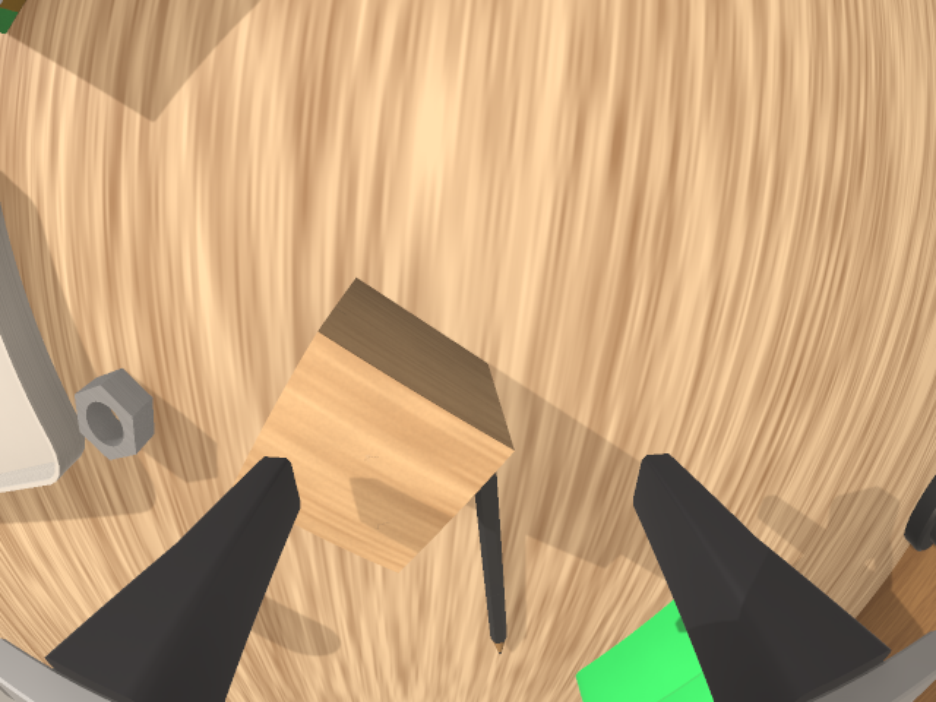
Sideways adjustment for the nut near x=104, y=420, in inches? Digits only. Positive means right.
-4.9
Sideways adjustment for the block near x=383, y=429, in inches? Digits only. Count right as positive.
-0.6
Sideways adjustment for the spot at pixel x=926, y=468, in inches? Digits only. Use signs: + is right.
12.5
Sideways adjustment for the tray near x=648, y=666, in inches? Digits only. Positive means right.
3.5
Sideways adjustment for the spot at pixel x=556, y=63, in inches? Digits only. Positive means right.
0.9
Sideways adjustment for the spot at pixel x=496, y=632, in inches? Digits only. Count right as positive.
0.5
